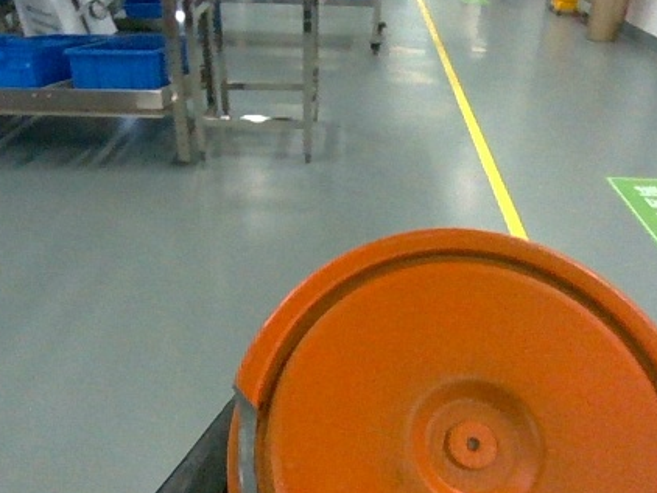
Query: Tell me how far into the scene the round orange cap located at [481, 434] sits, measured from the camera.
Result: Close to 6.7 cm.
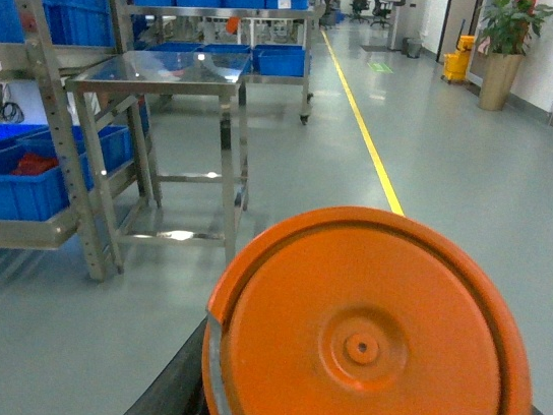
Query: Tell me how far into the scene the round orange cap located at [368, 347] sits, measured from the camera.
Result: Close to 6.6 cm.
